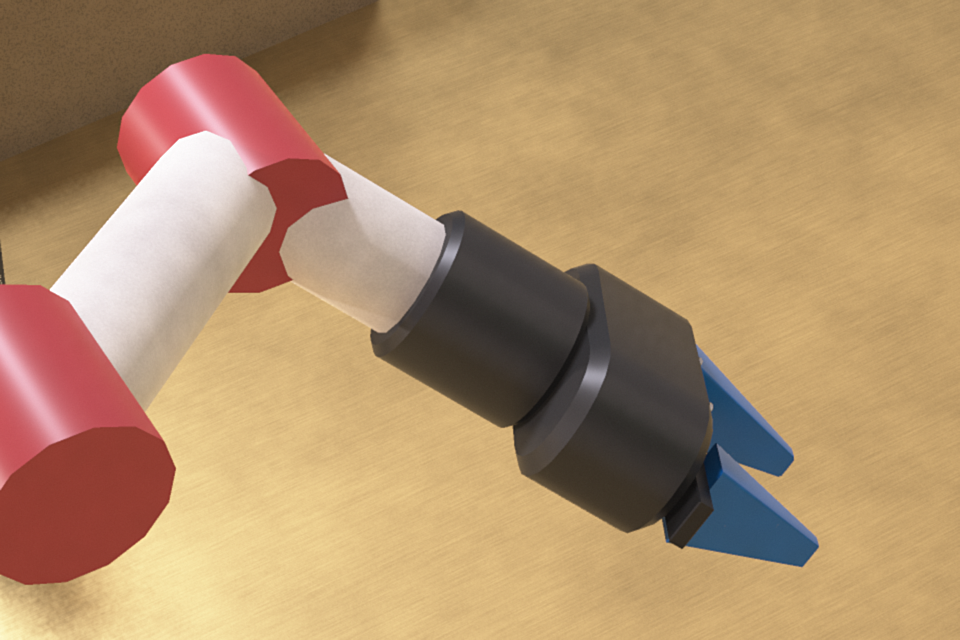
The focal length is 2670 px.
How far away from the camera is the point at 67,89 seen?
120.8cm

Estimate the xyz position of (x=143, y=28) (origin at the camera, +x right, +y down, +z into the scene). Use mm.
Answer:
(-153, -133, 1215)

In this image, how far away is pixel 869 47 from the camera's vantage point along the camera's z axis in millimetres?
1292

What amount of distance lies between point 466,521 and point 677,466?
21.3cm

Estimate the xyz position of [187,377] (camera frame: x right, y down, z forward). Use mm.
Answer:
(-122, 24, 1115)

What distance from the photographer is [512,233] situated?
1.187m

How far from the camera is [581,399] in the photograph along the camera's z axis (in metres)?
0.859

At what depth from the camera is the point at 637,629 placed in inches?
40.48

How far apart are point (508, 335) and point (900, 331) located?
12.93 inches

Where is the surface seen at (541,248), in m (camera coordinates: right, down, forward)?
(0.027, -0.032, 1.181)

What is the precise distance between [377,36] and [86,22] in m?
0.157

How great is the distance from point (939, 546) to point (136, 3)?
1.423 ft

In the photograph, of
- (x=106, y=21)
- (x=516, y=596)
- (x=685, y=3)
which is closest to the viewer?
(x=516, y=596)

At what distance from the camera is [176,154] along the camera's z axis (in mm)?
835

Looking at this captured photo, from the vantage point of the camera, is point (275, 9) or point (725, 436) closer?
point (725, 436)

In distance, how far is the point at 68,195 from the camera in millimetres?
1194

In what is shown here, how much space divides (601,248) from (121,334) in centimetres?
48.4

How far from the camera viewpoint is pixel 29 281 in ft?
3.783

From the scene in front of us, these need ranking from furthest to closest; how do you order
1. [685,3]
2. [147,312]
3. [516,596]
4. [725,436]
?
[685,3] → [516,596] → [725,436] → [147,312]

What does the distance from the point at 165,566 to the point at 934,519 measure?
308 mm

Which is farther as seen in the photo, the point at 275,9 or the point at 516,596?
the point at 275,9

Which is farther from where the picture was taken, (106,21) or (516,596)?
(106,21)

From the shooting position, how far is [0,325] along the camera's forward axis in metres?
0.694
